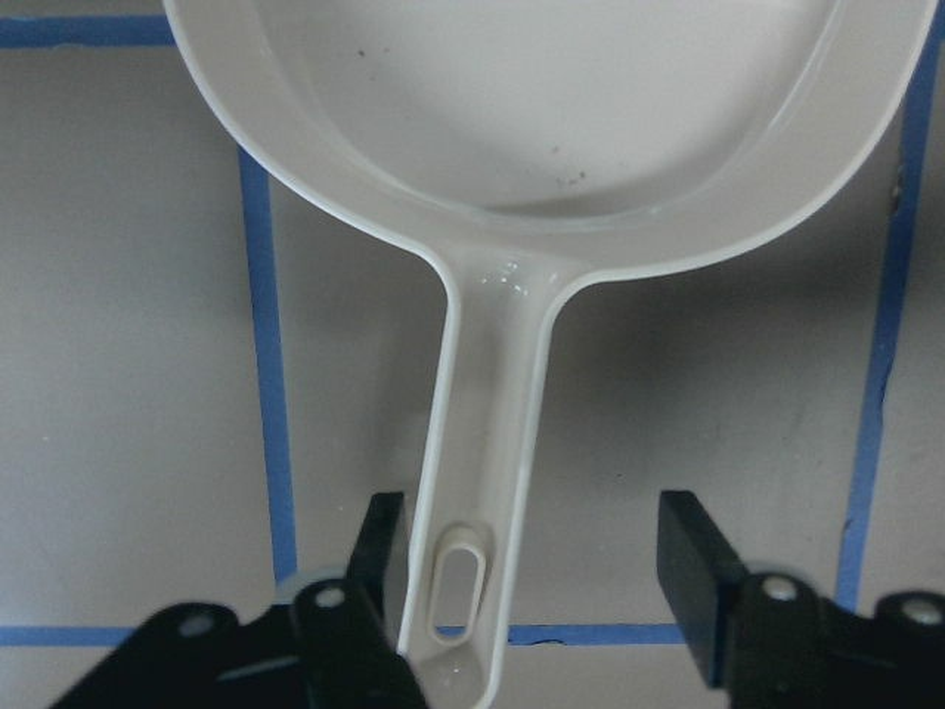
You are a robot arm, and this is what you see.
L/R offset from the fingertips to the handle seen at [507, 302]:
0.6 centimetres to the left
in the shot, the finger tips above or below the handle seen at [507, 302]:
below
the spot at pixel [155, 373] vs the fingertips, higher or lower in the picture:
higher
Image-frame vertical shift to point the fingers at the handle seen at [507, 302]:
up
